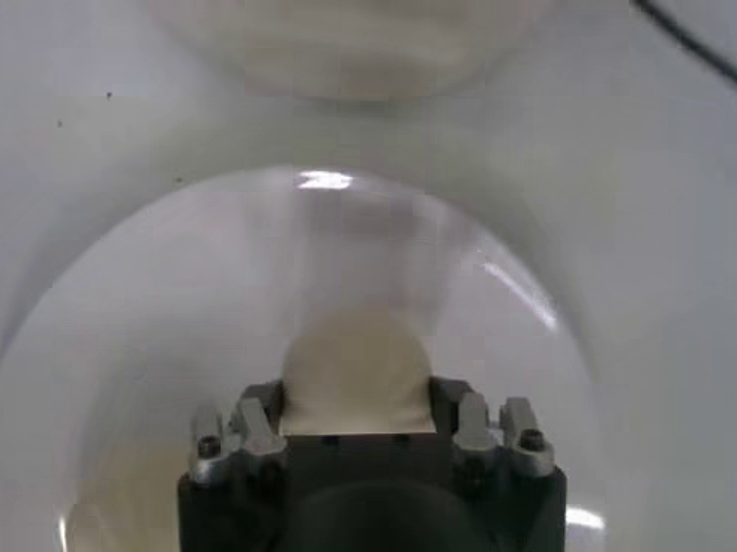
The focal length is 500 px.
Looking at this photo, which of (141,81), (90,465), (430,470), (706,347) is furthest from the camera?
(706,347)

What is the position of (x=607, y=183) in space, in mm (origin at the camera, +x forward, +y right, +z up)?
(313, 147, 57)

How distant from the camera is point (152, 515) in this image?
0.232 metres

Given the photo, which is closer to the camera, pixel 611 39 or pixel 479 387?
pixel 479 387

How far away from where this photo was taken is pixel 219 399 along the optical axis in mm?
253

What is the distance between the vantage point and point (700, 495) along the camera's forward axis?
0.299 metres

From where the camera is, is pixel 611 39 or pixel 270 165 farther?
pixel 611 39

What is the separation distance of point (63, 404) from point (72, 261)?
74 millimetres

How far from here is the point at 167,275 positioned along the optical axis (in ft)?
0.804

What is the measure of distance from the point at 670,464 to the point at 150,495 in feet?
0.957

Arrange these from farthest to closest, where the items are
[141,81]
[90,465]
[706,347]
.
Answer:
[706,347] → [141,81] → [90,465]

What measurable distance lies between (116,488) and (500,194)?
26.2 centimetres

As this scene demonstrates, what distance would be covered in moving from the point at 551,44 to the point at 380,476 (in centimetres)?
29.0

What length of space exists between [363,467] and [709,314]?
270 mm

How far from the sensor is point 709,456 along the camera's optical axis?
0.993ft

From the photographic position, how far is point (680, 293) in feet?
1.025

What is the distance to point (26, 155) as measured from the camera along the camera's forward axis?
254mm

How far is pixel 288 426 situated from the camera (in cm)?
20.7

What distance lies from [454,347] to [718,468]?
182mm

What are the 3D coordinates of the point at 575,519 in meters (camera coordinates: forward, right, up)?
(0.274, 0.114, -0.134)

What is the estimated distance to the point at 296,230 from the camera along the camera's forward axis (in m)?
0.261

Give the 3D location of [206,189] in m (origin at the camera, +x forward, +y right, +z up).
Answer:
(0.246, -0.082, 0.043)
